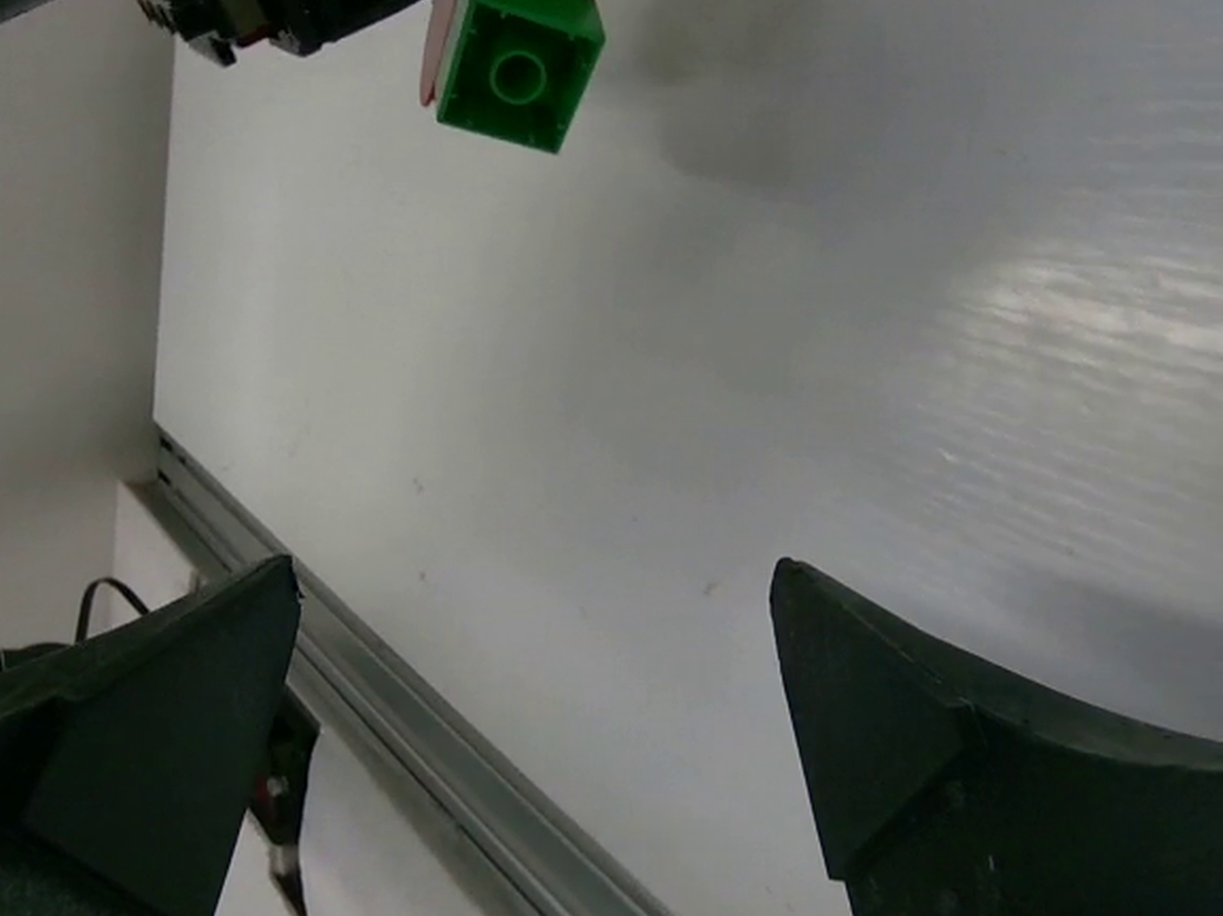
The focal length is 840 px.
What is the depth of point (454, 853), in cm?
36.4
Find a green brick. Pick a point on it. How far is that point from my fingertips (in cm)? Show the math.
Where the fingertips would meet: at (530, 580), depth ≈ 14.9 cm
Green brick: at (528, 34), depth ≈ 18.8 cm
Ahead = object depth - fingertip depth = 18.8 - 14.9 = 3.9 cm
Right of the fingertips ≈ -0.2 cm
Down from the fingertips ≈ -11.9 cm
Straight-line distance = sqrt(ahead^2 + right^2 + down^2) = sqrt(3.9^2 + (-0.2)^2 + (-11.9)^2) = 12.5 cm
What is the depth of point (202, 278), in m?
0.569
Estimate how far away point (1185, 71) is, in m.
0.158
